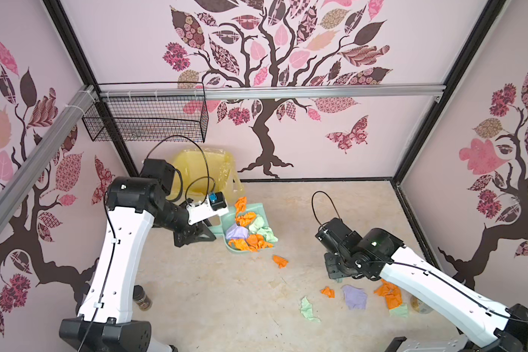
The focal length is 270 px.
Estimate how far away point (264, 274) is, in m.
0.950
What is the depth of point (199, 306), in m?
0.894
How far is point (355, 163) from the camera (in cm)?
122.2
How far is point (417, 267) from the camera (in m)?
0.479
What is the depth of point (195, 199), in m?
0.828
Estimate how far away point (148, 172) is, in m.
0.548
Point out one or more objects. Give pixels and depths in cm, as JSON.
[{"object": "purple paper front cluster", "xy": [356, 298], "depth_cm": 89.2}]
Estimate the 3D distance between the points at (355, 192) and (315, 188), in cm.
17.4
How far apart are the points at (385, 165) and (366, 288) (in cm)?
59.6
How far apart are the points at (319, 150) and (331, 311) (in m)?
0.653
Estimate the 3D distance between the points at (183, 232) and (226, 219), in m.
0.155
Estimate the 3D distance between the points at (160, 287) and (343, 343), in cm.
60.8
